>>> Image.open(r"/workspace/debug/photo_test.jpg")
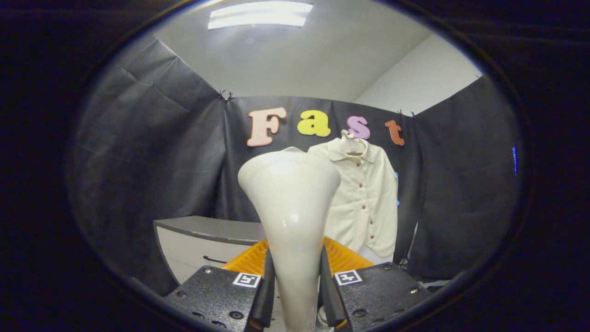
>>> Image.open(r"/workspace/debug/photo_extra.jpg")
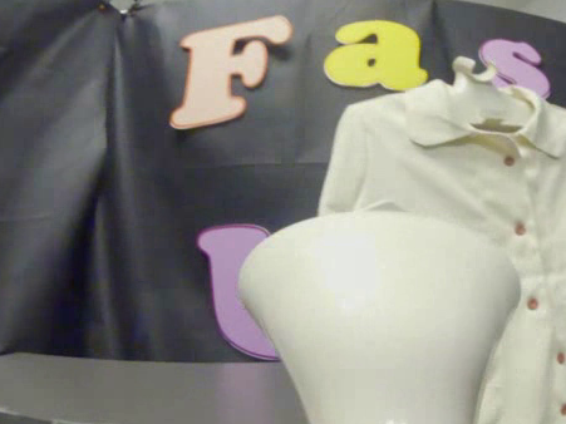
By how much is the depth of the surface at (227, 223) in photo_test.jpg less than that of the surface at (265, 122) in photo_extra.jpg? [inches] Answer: 11.3 in
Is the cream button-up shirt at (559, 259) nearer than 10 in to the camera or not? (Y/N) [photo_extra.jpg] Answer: N
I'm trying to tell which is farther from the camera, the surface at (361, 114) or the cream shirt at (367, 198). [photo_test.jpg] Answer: the surface at (361, 114)
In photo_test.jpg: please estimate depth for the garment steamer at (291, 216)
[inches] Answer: 4.1 in
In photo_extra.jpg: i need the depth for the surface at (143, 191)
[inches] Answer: 31.6 in
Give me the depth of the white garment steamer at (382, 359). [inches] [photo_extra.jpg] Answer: 3.9 in
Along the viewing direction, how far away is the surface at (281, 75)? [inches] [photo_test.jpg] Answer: 72.9 in
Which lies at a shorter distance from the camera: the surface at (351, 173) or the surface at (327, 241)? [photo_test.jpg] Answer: the surface at (327, 241)
